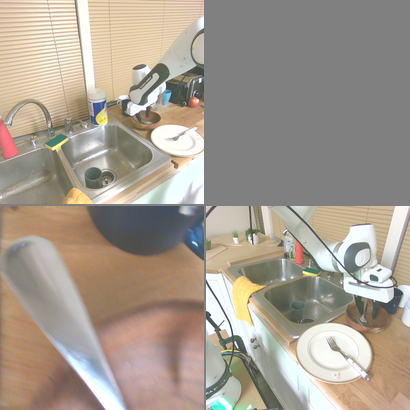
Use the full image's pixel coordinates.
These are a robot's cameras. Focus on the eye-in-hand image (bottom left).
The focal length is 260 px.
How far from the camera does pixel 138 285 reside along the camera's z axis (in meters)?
0.209

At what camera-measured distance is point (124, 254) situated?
210mm

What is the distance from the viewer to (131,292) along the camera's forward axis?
0.679ft

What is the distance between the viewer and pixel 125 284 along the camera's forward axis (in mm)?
207

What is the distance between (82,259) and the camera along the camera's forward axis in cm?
20.4

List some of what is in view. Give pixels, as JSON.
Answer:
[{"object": "wooden bowl", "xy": [167, 359]}]

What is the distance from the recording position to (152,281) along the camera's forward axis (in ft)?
0.694

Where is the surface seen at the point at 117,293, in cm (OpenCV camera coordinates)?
(1.3, -1.2, 20.5)

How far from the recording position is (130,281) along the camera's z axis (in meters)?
0.208

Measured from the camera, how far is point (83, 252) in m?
0.205
